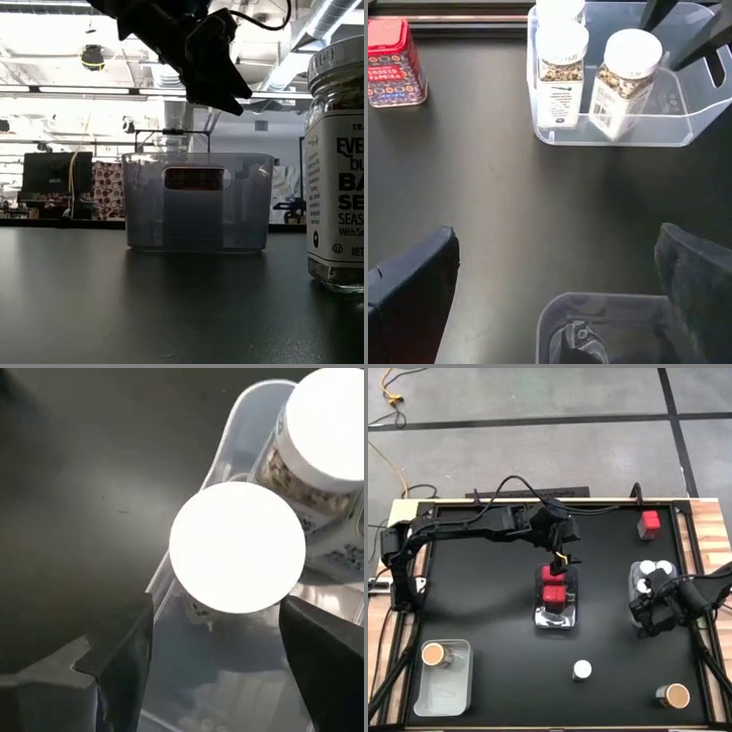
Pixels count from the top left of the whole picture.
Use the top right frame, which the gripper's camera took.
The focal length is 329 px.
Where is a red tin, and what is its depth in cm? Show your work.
Pixel: (383, 61)
Endpoints: (369, 20), (393, 106)
Size in pixels = √((393 - 369)² + (106 - 20)²) = 89 px
Real size ≈ 9.2 cm
Distance from the camera = focal length · real size / size in pixels = 329 · 9.2 / 89 = 34.0 cm
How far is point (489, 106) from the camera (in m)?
0.388
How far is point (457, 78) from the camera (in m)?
0.411
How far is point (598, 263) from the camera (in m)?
0.299
